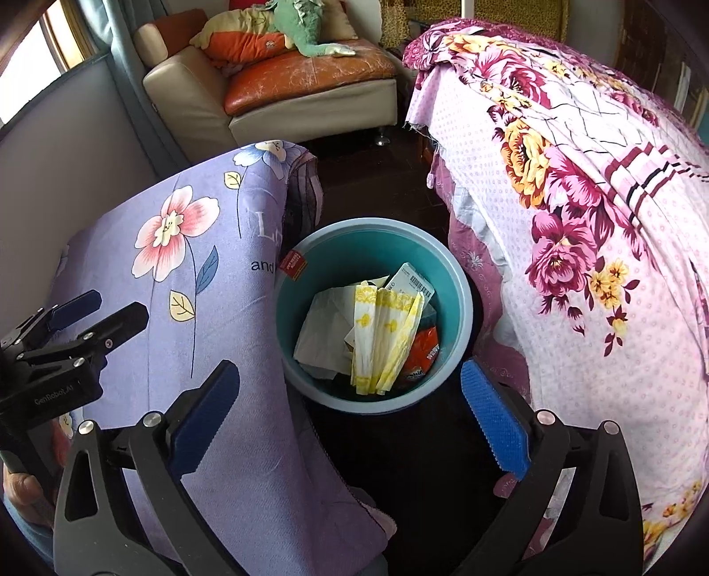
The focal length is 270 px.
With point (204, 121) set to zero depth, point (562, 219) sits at -0.53 m.
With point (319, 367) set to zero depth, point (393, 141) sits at 0.80 m.
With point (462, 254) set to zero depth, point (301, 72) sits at 0.19 m.
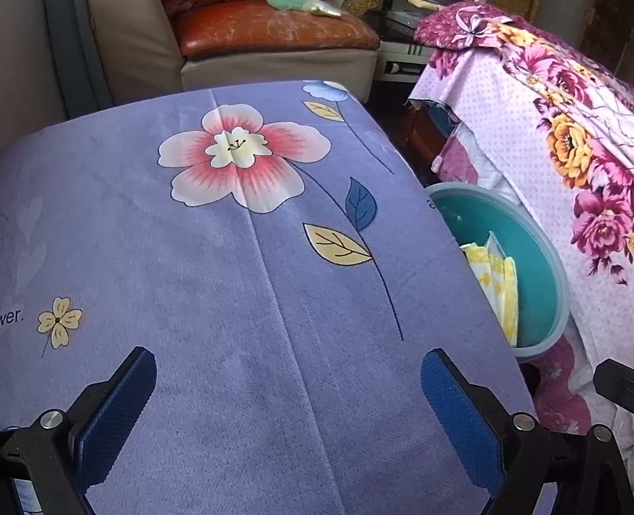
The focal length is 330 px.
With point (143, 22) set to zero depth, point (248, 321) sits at -0.42 m.
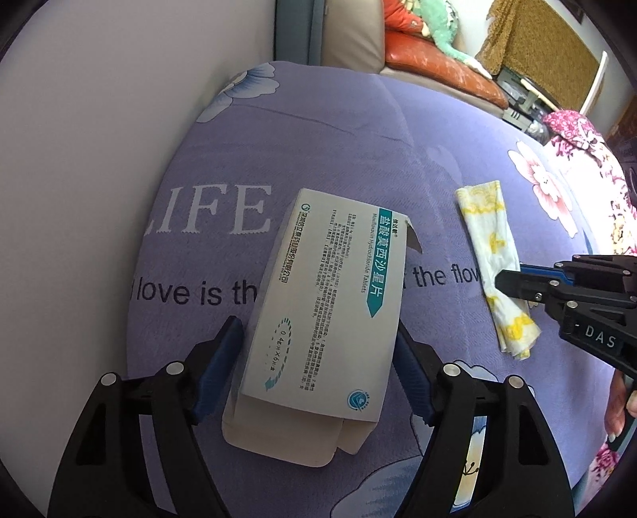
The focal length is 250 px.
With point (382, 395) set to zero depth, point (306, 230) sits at 0.03 m.
